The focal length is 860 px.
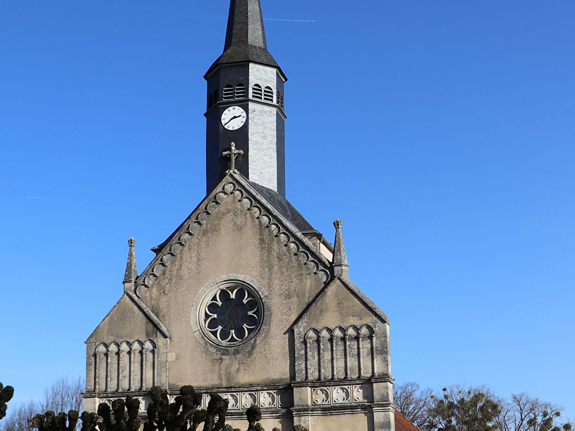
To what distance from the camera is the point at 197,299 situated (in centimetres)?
2539

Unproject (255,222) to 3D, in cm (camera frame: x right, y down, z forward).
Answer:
(-97, 21, 2574)

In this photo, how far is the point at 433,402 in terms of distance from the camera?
5381cm

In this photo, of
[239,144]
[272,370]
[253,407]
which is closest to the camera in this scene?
[253,407]

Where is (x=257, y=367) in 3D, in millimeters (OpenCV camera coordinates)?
(-842, 4266, 24155)

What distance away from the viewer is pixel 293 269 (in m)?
24.8

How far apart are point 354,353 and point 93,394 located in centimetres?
770

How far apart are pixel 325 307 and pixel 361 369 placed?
2.01 m

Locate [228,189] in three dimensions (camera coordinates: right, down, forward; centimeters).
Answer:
(-182, -79, 2639)

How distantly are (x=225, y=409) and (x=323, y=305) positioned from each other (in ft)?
21.4

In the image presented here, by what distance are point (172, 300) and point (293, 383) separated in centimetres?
468

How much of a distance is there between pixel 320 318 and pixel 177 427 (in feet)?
22.4

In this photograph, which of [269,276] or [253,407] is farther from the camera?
[269,276]

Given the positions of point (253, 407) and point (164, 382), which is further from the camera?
point (164, 382)

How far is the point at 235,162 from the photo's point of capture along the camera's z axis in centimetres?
2953

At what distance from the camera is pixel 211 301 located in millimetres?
25395

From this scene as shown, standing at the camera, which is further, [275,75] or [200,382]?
[275,75]

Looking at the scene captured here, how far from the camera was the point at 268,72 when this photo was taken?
31.5 m

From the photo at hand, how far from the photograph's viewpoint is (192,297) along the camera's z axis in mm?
25450

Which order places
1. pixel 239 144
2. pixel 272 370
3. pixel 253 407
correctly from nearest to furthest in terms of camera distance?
1. pixel 253 407
2. pixel 272 370
3. pixel 239 144

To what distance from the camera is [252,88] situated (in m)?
30.8

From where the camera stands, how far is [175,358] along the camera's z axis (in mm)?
24831

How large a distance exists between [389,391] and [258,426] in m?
5.76
